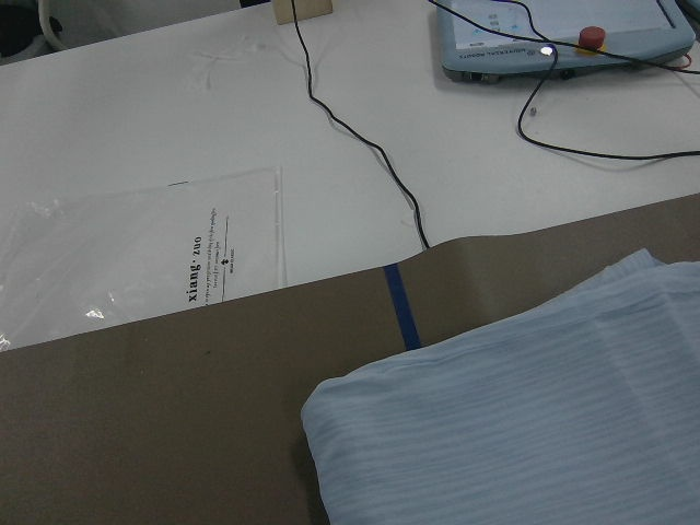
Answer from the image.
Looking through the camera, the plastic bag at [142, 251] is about 55.3 cm away.
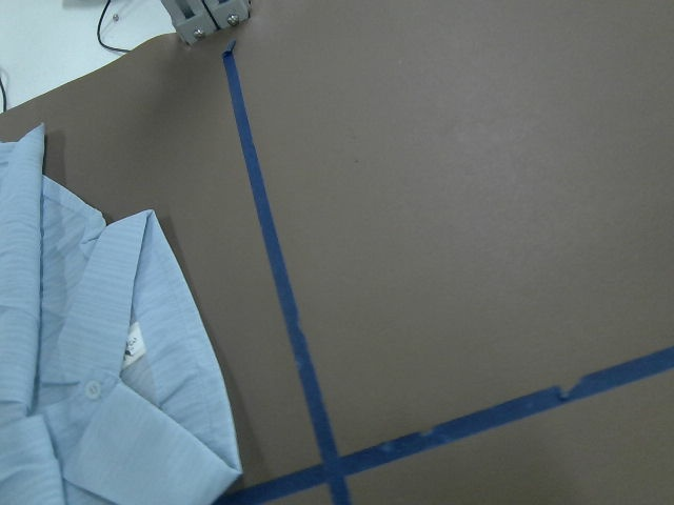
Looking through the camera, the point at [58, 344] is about 34.4 cm away.
